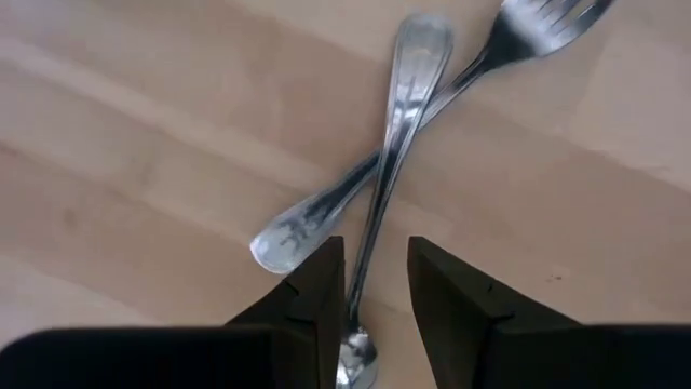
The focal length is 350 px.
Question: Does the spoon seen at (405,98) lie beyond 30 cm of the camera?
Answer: No

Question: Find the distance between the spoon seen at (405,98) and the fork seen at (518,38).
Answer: 4.8 cm

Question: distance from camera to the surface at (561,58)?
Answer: 14.3 cm

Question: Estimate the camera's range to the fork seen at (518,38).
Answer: 13.3 cm

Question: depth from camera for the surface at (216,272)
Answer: 16.3 cm

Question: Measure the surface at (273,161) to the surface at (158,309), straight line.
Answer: 9.1 cm

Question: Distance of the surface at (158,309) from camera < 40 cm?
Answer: Yes

